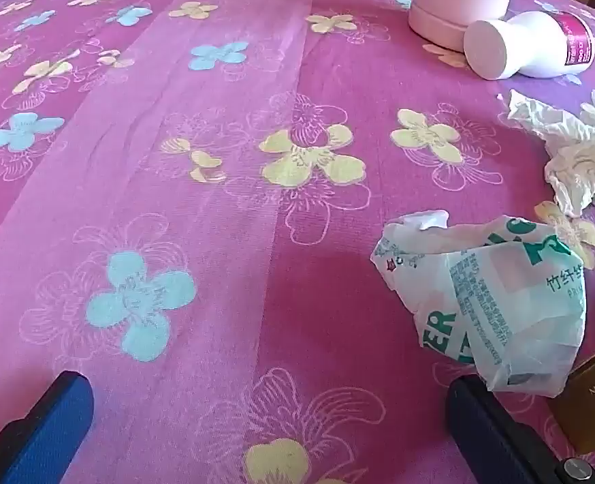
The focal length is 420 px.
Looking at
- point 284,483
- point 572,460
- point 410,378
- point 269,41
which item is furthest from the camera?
point 269,41

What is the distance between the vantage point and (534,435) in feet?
0.250

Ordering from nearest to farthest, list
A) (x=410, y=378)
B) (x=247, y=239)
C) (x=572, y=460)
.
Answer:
1. (x=572, y=460)
2. (x=410, y=378)
3. (x=247, y=239)

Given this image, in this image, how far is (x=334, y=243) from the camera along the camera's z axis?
146 millimetres

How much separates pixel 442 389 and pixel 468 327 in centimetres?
2.3

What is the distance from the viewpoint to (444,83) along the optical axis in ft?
0.739

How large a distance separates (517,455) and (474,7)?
0.855 ft

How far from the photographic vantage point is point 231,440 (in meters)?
0.103

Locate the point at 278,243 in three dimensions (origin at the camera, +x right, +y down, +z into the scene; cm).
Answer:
(-0.6, 0.1, 14.5)

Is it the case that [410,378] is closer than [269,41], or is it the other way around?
[410,378]

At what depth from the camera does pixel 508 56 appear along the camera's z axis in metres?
0.212

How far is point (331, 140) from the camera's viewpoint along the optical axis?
18.2cm

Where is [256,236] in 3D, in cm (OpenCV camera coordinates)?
(-1.4, -0.2, 14.7)

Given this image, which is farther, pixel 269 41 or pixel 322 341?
pixel 269 41

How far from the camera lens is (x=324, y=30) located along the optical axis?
260 millimetres

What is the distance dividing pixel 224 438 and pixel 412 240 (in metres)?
0.078

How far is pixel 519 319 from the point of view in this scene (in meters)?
0.094

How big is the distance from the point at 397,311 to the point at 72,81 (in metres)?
0.222

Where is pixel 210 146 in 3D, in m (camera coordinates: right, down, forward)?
(-0.037, -0.041, 0.176)

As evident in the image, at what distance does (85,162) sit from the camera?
16.8 centimetres

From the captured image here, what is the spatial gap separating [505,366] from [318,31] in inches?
9.46

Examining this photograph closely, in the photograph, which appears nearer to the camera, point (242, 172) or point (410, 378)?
point (410, 378)

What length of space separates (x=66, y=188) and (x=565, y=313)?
184 millimetres
